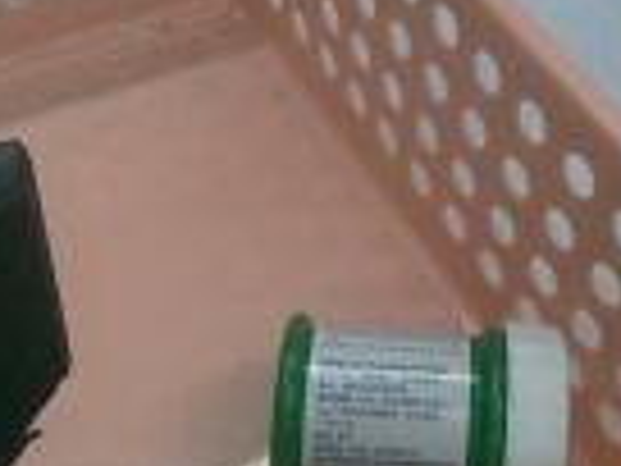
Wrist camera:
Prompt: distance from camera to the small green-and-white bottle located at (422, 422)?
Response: About 0.181 metres

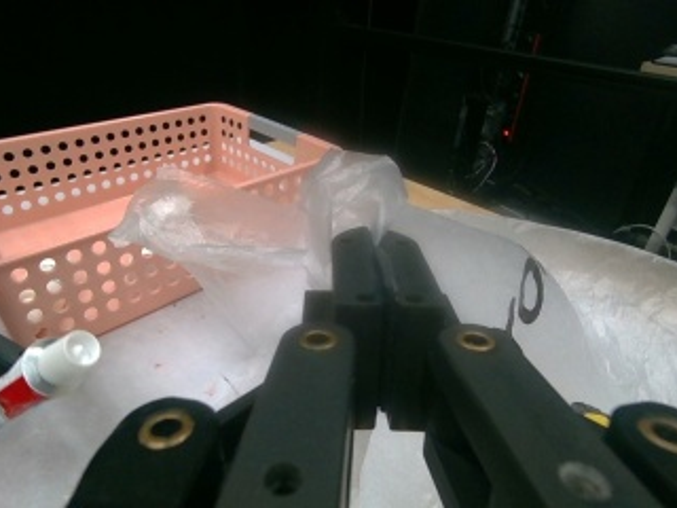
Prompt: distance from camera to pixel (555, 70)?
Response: About 0.972 metres

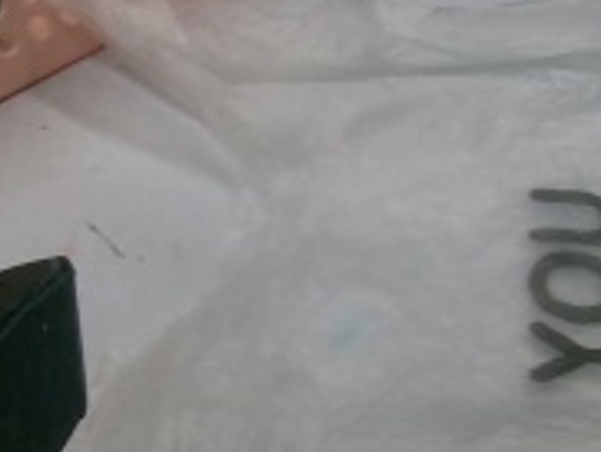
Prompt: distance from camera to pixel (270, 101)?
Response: About 0.277 metres

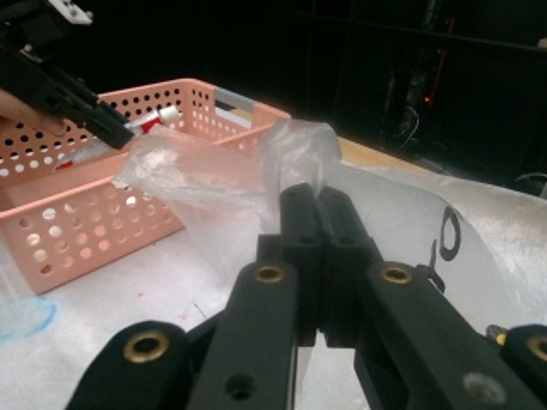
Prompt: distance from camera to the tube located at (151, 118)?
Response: About 0.367 metres

